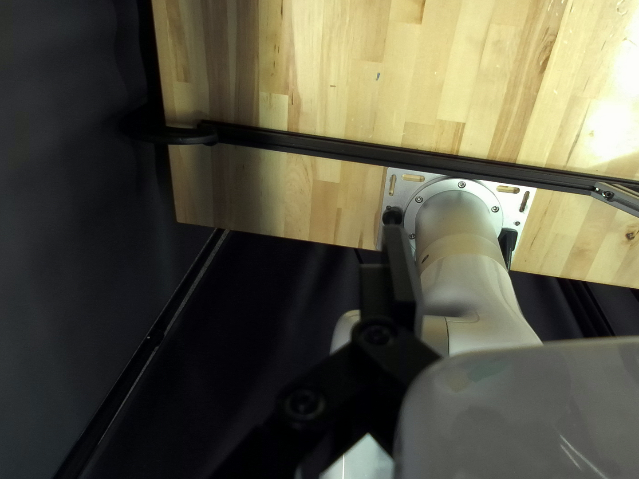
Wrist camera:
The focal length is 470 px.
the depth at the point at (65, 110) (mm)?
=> Maybe 541 millimeters.
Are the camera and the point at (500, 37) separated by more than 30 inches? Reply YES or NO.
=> NO
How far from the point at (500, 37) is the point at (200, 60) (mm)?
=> It comes to 338 millimeters.
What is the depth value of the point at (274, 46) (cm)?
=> Roughly 53.8 centimeters.
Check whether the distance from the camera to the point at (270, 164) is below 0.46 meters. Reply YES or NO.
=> NO
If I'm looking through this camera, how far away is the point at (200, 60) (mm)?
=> Estimated at 561 millimeters.
